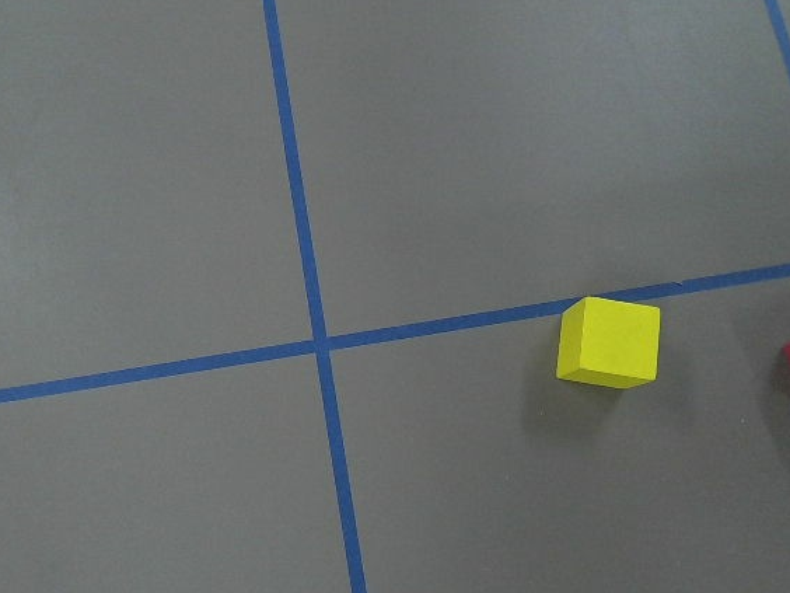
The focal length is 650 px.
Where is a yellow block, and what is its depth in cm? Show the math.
Position in the image: (608, 342)
Endpoints: (560, 338), (659, 348)
Size in pixels = √((659 − 560)² + (348 − 338)²) = 100 px
Physical size ≈ 6.5 cm
Depth = focal length × physical size / size in pixels = 650 × 6.5 / 100 = 42.2 cm
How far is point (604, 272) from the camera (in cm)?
48.3
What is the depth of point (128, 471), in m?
0.464
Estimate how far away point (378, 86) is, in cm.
51.4
